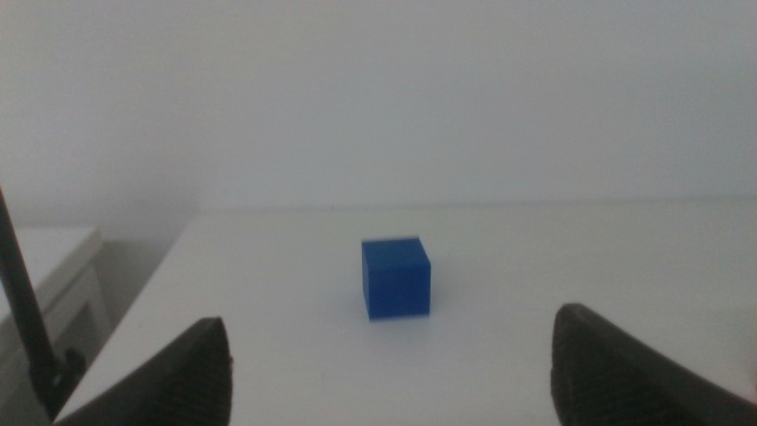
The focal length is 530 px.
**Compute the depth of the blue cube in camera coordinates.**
449mm

